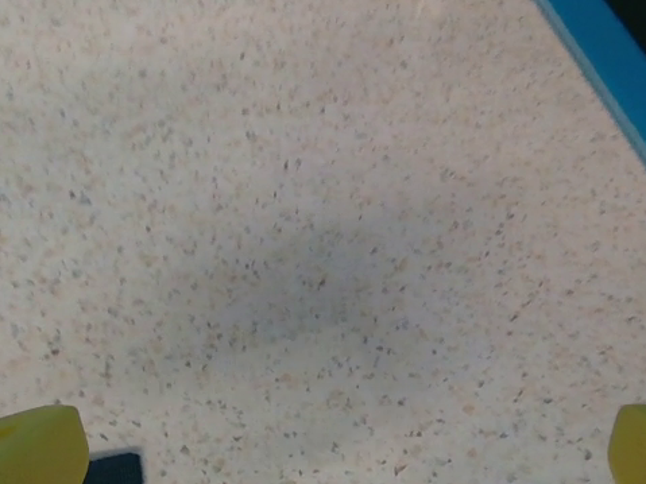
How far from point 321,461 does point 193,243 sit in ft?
0.35

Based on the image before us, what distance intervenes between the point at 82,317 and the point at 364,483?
130mm

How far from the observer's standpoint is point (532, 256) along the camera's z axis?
0.838 feet

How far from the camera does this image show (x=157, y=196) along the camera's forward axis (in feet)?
0.81

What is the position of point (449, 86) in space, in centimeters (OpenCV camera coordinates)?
(7.3, -8.9, 30.1)

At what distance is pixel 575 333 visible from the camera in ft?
0.79

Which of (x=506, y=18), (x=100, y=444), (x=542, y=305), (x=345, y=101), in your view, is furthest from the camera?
(x=506, y=18)

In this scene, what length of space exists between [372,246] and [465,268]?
0.149 feet

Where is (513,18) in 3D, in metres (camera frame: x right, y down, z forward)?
(0.124, -0.146, 0.336)

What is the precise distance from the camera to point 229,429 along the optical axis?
0.670 ft

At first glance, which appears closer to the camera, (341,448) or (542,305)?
(341,448)

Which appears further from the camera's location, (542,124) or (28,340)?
(542,124)

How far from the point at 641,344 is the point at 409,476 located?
12.8cm

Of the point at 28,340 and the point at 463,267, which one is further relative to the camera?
the point at 463,267

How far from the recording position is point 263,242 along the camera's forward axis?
243 mm

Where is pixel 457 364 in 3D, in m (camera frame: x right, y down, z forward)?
(0.058, 0.053, 0.226)

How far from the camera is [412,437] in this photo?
211 mm

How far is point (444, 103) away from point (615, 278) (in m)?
0.13

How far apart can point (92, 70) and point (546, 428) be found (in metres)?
0.28

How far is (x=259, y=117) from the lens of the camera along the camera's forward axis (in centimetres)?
27.5

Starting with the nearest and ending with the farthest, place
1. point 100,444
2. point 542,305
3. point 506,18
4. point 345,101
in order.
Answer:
point 100,444, point 542,305, point 345,101, point 506,18

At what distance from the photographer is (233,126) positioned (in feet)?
0.89

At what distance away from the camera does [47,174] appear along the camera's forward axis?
0.805 ft
